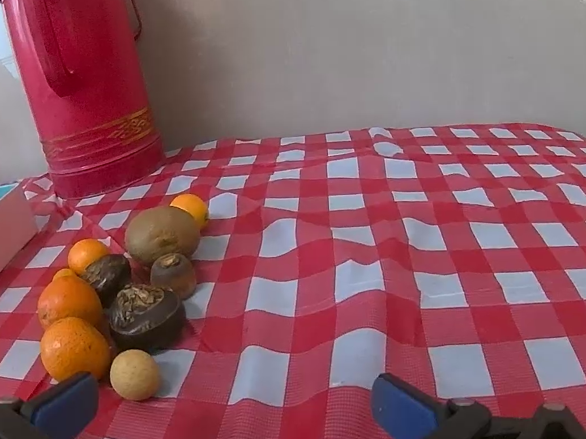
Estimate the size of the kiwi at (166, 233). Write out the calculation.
True size: about 5.4 cm
Endpoints: (125, 244), (197, 226)
Apparent size = sqrt((197 - 125)^2 + (244 - 226)^2) = 74 px
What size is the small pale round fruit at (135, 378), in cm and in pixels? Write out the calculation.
True size: about 2.7 cm
Endpoints: (135, 349), (135, 400)
Apparent size = 400 - 349 = 51 px
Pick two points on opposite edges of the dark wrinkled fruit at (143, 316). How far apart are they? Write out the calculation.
True size: about 4.6 cm
Endpoints: (107, 315), (184, 319)
Apparent size = sqrt((184 - 107)^2 + (319 - 315)^2) = 77 px
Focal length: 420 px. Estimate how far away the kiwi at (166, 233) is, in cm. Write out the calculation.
Depth = focal length * true size / apparent size = 420 * 5.4 / 74 = 30.6 cm
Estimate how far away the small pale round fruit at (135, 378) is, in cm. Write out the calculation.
Depth = focal length * true size / apparent size = 420 * 2.7 / 51 = 22.2 cm
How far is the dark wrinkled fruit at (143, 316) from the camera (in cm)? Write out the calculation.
Depth = focal length * true size / apparent size = 420 * 4.6 / 77 = 25.1 cm
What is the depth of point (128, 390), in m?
0.207
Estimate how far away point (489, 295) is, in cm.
22.8
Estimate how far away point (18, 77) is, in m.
0.566
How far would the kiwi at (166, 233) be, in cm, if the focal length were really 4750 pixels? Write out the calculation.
Depth = focal length * true size / apparent size = 4750 * 5.4 / 74 = 346.6 cm
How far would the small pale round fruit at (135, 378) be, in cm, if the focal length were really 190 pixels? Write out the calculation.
Depth = focal length * true size / apparent size = 190 * 2.7 / 51 = 10.1 cm
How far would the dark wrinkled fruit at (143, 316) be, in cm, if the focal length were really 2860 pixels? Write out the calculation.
Depth = focal length * true size / apparent size = 2860 * 4.6 / 77 = 170.9 cm
